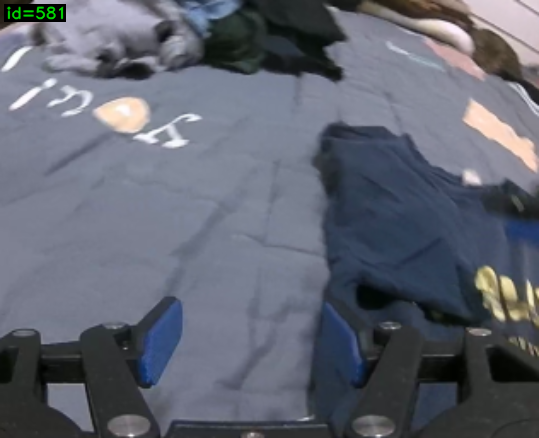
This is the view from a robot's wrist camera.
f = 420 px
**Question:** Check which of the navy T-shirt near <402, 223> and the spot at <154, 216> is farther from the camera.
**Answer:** The navy T-shirt near <402, 223>

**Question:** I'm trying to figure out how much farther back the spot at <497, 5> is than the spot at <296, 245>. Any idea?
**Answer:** 108.7 cm

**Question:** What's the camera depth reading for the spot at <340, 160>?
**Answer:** 40.3 cm

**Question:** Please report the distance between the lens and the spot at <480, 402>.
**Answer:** 6.3 cm

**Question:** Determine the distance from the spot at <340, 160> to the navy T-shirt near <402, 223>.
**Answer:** 8.6 cm

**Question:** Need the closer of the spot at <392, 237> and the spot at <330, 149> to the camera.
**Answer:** The spot at <392, 237>

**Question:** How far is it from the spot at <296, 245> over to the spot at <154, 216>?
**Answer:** 11.6 cm

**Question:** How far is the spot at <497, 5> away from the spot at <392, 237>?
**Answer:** 166.8 cm

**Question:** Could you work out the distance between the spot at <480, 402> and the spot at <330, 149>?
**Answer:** 36.7 cm

